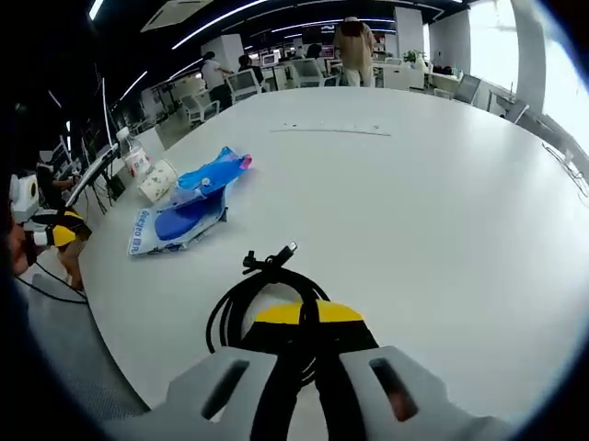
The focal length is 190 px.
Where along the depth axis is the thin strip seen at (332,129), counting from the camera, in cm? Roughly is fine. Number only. 40
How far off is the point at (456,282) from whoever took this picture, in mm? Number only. 138
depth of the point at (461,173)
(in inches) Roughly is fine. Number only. 10
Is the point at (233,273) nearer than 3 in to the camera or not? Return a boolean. false
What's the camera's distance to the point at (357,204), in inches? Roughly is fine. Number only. 9
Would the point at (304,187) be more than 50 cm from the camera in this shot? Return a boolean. false
